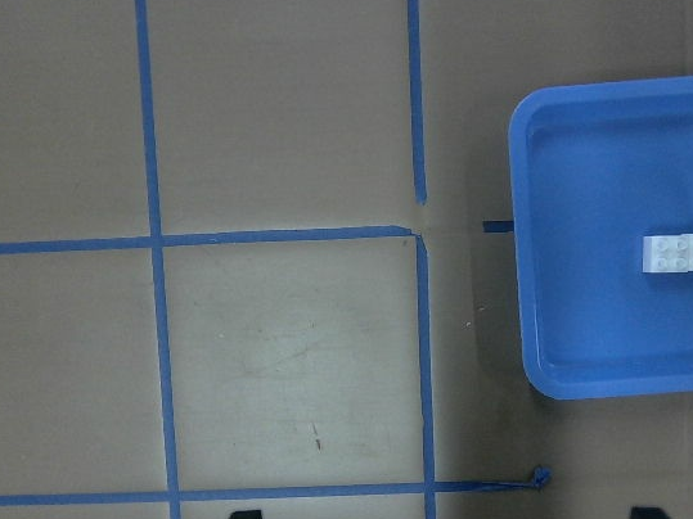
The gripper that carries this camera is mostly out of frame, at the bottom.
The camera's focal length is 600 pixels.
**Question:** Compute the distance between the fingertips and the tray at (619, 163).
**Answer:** 45.0 cm.

